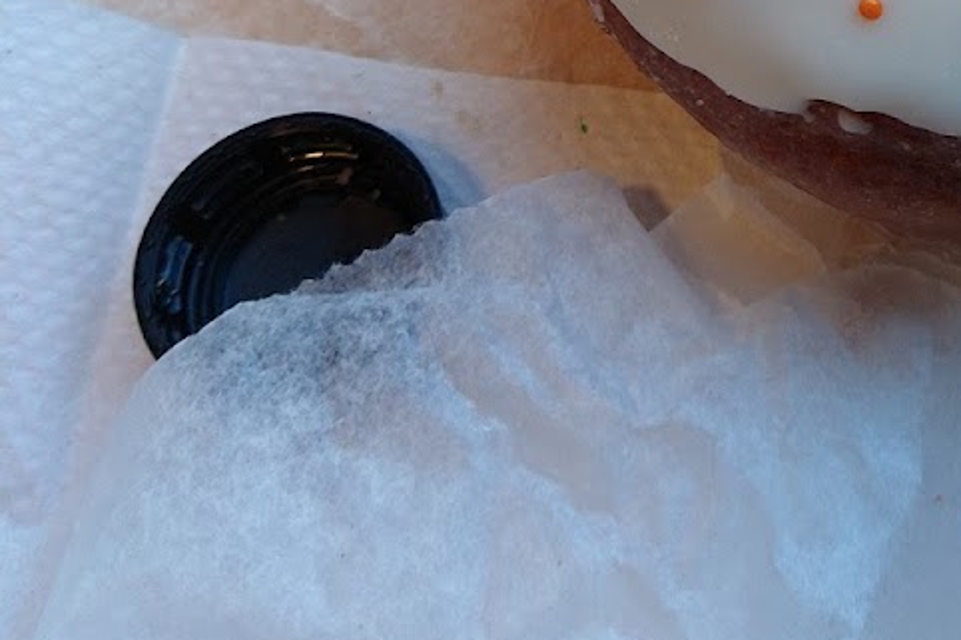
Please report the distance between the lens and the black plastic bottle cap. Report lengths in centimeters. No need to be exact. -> I'd estimate 31cm.
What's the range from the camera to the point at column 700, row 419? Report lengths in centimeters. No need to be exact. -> Estimated at 29cm.
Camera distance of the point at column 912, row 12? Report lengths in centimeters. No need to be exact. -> Maybe 27cm.
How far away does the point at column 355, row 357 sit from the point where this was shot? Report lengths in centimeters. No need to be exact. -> 29cm, roughly.
